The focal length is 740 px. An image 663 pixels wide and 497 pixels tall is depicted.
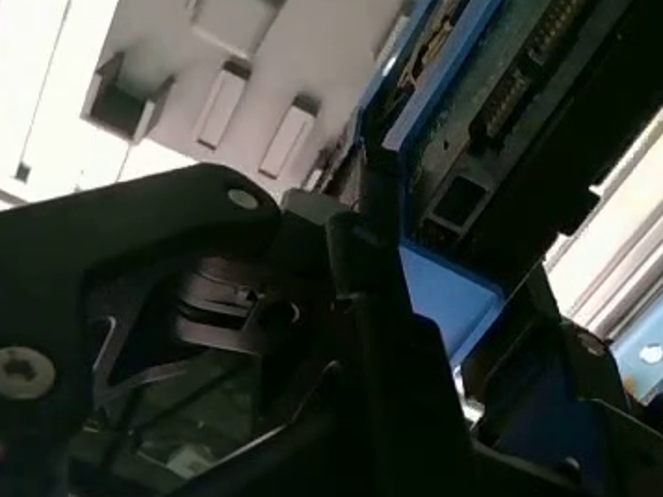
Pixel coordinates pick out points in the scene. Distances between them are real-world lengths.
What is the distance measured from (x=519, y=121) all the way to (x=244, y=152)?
15.32 inches

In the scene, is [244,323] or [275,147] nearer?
[244,323]

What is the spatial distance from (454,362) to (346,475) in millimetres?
51

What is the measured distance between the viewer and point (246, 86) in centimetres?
46.8

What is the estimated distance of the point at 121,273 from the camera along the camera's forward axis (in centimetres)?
8.9

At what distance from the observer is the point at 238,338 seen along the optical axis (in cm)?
10.8

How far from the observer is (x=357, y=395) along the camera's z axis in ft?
0.264

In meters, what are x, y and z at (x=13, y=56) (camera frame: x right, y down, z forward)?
(-0.202, -0.122, 0.488)

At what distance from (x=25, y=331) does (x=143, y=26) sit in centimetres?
41.9

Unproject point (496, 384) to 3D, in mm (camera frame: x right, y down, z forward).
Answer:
(28, 23, 123)

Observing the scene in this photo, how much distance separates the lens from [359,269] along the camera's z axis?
0.336ft

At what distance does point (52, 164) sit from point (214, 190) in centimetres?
45.7

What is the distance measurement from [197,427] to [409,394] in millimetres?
1824

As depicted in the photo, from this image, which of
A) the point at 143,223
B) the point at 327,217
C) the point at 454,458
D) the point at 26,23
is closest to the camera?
the point at 454,458

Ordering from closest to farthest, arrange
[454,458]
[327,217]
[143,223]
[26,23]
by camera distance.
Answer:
[454,458] → [143,223] → [327,217] → [26,23]

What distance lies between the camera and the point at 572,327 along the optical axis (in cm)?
12.1

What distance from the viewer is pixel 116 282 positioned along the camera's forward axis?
0.291ft

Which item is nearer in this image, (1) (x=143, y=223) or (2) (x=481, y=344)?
(1) (x=143, y=223)

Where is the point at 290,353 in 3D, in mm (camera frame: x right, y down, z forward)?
(-6, 16, 110)

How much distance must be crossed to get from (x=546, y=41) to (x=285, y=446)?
7.5 cm

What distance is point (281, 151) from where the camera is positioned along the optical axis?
48.5cm

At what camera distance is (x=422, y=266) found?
0.393 feet
